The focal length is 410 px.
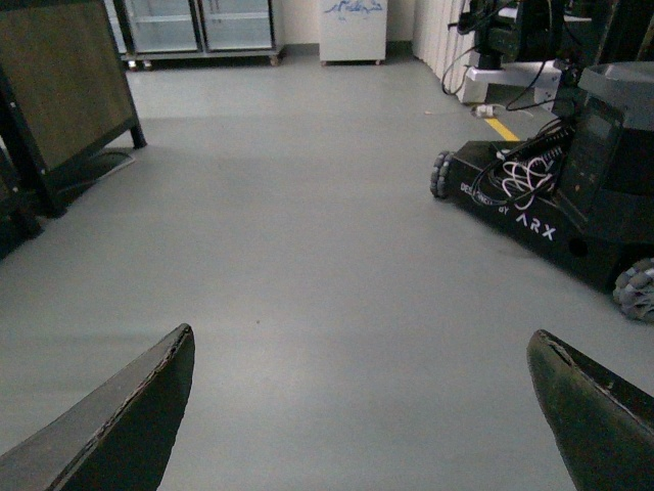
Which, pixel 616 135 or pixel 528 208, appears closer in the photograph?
pixel 616 135

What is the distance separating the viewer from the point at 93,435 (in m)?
0.064

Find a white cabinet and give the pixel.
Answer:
[354, 32]

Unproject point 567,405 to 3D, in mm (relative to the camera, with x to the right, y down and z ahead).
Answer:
(50, 33, 85)

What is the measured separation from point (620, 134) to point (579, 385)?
33.14 inches

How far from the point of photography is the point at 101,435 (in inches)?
2.56

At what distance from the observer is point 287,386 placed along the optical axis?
74.4 centimetres

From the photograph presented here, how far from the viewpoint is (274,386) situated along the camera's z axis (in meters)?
0.745

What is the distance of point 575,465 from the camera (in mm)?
83

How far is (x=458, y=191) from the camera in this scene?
1192mm

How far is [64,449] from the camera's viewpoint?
0.061 metres

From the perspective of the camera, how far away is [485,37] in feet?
3.596

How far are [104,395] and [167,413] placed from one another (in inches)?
0.57

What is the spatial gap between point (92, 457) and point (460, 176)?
1201 mm

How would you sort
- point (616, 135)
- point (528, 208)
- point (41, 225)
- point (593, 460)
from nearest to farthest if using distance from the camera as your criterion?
point (593, 460), point (616, 135), point (528, 208), point (41, 225)

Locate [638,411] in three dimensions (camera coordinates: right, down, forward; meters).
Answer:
(0.054, 0.028, 0.070)

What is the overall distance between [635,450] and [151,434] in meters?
0.088

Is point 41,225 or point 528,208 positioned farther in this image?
point 41,225
